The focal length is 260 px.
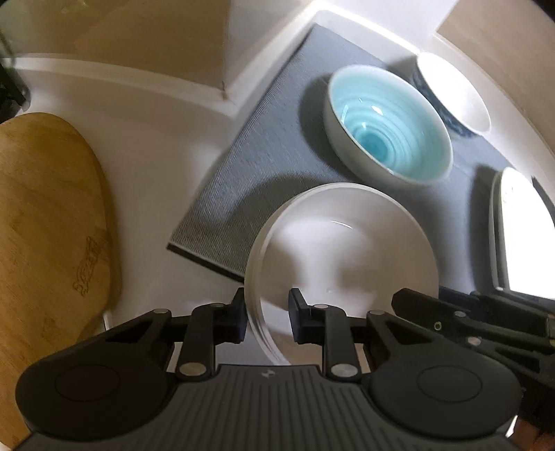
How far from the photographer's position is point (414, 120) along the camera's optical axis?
203 mm

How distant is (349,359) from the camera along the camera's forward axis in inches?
2.48

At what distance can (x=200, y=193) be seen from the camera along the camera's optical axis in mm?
180

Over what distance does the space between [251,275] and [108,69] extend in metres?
0.193

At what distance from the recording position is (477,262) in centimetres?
20.9

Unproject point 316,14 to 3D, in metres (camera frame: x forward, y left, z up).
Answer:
(0.219, -0.049, 0.249)

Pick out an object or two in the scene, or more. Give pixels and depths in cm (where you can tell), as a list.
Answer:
- white plates (342, 250): 17.6 cm
- wooden board (48, 215)
- grey mat (242, 166): 19.0 cm
- white counter (149, 156): 18.1 cm

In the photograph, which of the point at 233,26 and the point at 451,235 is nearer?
the point at 233,26

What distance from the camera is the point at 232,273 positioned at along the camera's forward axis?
0.168 m

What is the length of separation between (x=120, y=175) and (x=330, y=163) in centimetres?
17.1

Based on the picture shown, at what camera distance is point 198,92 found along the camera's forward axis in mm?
146

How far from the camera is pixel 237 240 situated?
0.574ft

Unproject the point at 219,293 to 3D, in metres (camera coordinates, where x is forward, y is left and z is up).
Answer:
(0.163, 0.037, -0.043)

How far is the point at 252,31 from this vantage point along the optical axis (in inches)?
5.12

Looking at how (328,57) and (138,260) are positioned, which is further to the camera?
(328,57)

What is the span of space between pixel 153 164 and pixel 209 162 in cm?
4.5

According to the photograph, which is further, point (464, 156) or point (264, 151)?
point (464, 156)

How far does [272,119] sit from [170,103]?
0.087 meters
